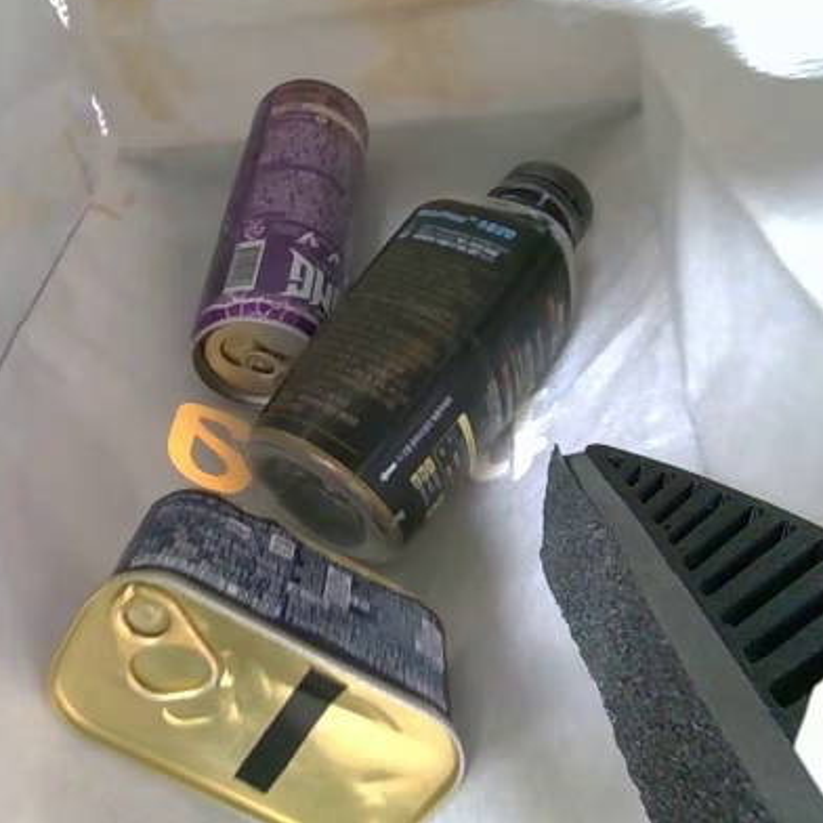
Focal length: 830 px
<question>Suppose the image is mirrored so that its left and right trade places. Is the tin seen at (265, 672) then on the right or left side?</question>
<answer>right</answer>
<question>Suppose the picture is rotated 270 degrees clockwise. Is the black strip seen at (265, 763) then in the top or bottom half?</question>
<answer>bottom</answer>
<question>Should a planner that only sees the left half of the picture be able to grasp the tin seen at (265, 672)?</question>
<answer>yes</answer>
